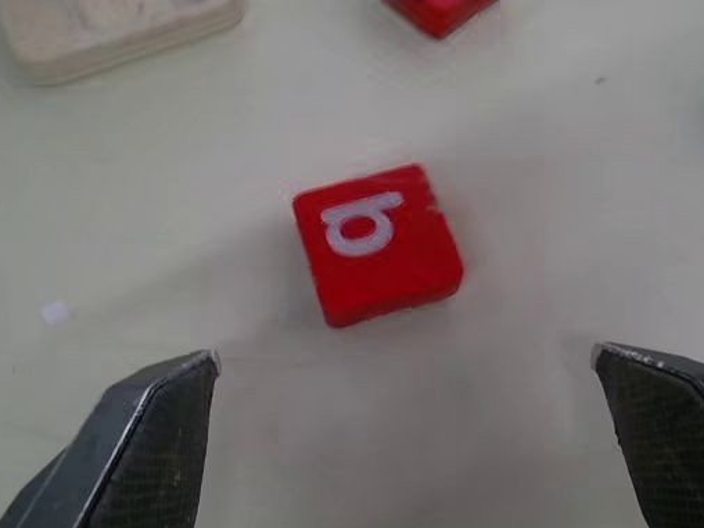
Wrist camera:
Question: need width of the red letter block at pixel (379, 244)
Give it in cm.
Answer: 3.0cm

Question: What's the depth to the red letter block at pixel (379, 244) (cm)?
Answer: 11.6cm

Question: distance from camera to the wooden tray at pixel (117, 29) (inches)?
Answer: 5.7in

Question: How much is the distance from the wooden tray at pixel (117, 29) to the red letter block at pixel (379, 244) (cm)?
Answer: 9.8cm

